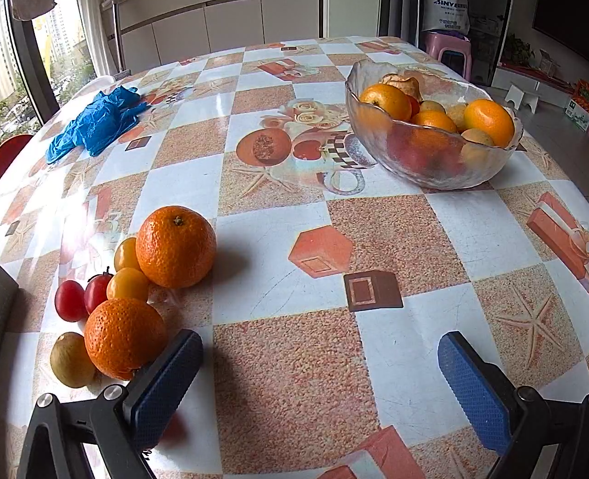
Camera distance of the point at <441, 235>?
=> Maybe 0.141 m.
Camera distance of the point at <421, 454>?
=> Maybe 0.077 m.
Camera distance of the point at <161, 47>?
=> Maybe 1.114 m.
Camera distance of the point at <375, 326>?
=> Maybe 0.113 m.
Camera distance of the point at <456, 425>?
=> Maybe 0.081 m.
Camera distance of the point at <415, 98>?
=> Maybe 0.180 m.
